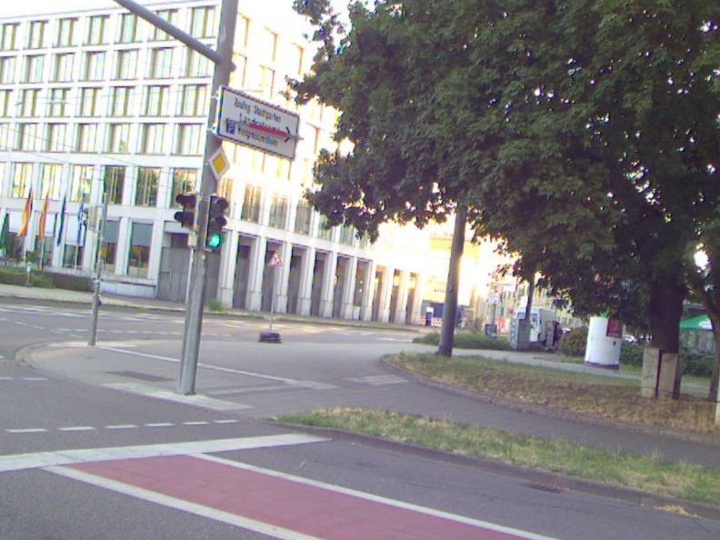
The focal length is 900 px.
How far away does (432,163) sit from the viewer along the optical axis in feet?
53.7

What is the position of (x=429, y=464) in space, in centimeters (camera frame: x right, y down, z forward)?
(84, 227, 1078)

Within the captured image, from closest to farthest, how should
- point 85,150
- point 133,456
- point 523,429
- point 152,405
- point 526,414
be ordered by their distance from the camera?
point 133,456
point 152,405
point 523,429
point 526,414
point 85,150

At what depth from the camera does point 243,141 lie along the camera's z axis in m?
14.6

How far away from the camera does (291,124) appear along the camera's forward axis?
15622 millimetres

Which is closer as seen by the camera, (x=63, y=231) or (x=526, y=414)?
(x=526, y=414)

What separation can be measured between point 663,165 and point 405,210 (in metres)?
5.57

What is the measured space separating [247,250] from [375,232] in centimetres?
6209

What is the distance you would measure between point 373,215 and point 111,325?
13.0 meters

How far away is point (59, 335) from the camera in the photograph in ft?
75.8

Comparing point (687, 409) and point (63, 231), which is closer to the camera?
point (687, 409)

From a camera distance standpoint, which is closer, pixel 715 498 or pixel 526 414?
pixel 715 498

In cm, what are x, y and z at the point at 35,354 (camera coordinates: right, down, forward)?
(-669, 167, 1834)

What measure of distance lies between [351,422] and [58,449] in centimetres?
557

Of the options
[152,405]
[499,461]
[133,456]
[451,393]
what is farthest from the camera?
[451,393]

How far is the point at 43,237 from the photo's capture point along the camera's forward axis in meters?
68.5

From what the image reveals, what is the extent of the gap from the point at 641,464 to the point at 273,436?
5066mm

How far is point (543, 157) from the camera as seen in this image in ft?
45.3

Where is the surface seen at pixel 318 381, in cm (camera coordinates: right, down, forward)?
(-87, 221, 1833)

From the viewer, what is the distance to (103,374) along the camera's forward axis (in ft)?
53.3

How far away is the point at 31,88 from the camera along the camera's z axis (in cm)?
7991

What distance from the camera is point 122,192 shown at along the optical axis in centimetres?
7316

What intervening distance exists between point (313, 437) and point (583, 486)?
3.59m
